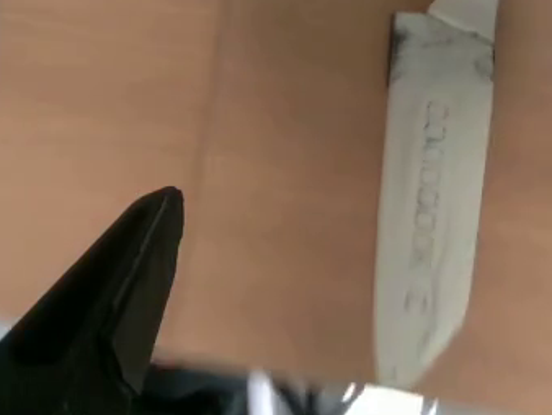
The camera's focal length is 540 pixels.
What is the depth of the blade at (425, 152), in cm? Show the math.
Actual size ≈ 4.5 cm
Opposite edges: (385, 148), (485, 160)
Size in pixels = √((485 - 385)² + (160 - 148)²) = 101 px
Distance from the camera = focal length × actual size / size in pixels = 540 × 4.5 / 101 = 24.1 cm
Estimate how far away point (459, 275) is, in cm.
23.8
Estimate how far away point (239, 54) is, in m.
0.251
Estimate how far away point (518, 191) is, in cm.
24.7
